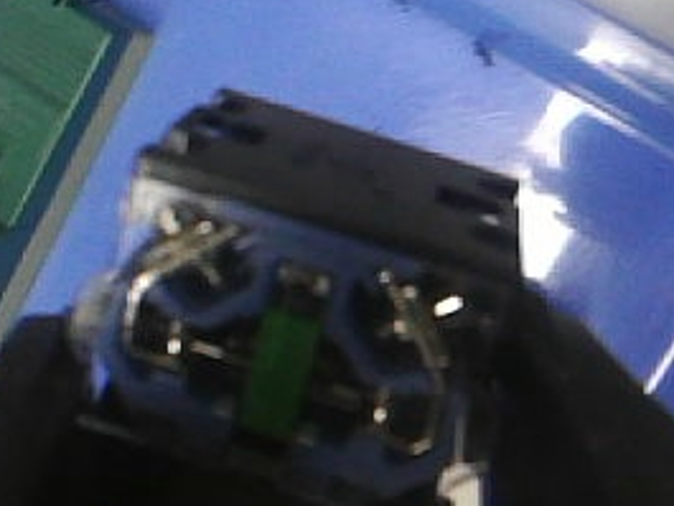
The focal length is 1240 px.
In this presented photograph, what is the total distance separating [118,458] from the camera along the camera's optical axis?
0.362ft

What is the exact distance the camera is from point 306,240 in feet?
0.357

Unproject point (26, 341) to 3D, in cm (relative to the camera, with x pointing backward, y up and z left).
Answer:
(-11.6, -0.8, 2.9)

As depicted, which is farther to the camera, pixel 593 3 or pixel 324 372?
pixel 593 3

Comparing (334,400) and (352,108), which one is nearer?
(334,400)

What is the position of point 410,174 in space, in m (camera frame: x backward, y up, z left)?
(-0.128, 0.008, -0.008)

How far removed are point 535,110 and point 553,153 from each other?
13 mm

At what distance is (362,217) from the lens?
112mm

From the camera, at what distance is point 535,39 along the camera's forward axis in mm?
326

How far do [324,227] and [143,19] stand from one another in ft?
0.955

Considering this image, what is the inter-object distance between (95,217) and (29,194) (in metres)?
0.031

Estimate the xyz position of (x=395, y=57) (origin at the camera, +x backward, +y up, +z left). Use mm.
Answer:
(-362, 57, -17)

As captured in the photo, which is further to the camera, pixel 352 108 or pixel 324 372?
pixel 352 108

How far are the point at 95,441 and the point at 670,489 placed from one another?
49 millimetres

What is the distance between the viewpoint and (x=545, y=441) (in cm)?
10.3

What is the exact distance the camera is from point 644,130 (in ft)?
1.120

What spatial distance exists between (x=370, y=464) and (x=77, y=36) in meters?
0.274

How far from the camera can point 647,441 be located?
96mm

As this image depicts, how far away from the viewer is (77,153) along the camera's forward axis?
380 millimetres

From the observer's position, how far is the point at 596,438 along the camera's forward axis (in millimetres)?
95
